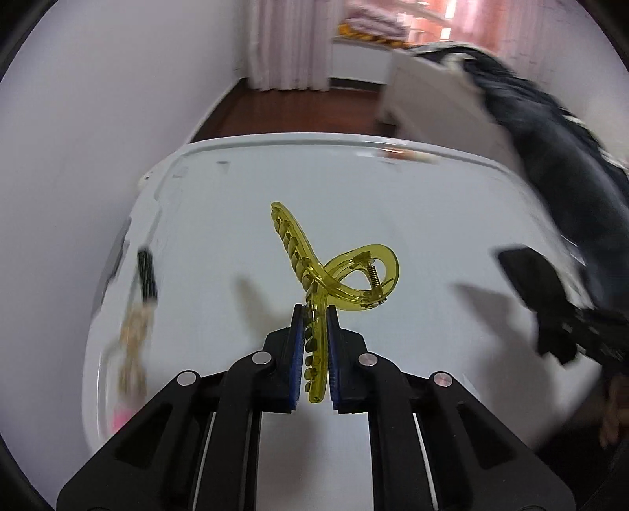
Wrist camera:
Operator: How much further away from here is the white table at pixel (413, 204) than the spot at pixel (225, 289), in millimeters? No need to be exact. Leave out the unit.
Robot: 79
Operator: I'd like the distance from the camera to the spot at pixel (225, 65). (in millimeters) No need to be exact. Leave out the unit.
Robot: 1066
Operator: Say whether the spot at pixel (386, 127) is located less than 2000 millimeters from the camera that shot this. (Y/N)
Robot: Y
Operator: How much farther away does the spot at pixel (239, 198) sit than the spot at pixel (134, 299), in millimeters? No need to be exact. Leave out the unit.
Robot: 86
Operator: The spot at pixel (332, 219) or the spot at pixel (465, 171): which one is farther away from the camera?
Robot: spot at pixel (465, 171)
